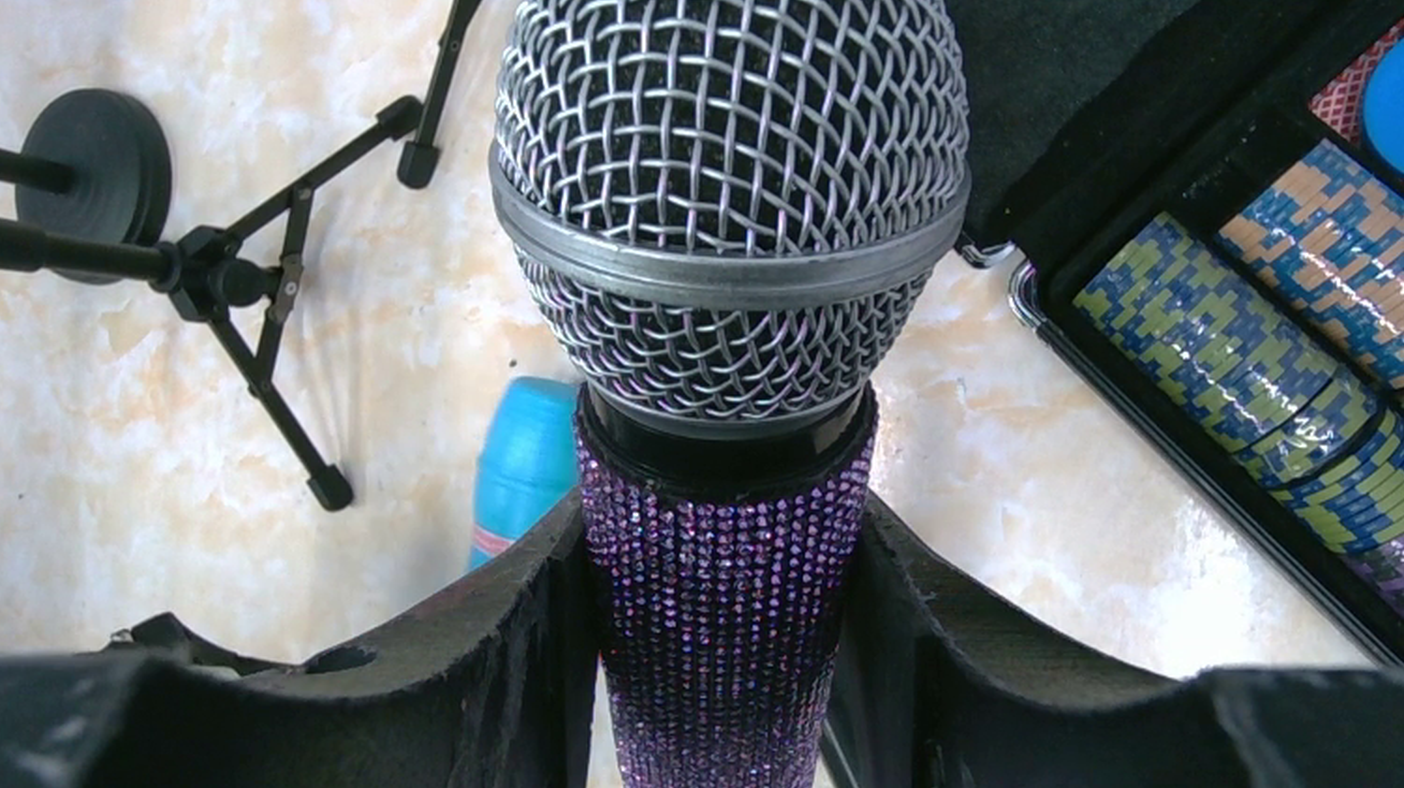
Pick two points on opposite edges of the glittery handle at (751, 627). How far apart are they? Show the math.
True size ≈ 3.4 cm
Opposite edges: (602, 629), (839, 626)
Apparent size = √((839 − 602)² + (629 − 626)²) = 237 px
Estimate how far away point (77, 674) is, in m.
0.034
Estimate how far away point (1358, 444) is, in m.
0.221
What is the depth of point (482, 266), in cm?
37.5
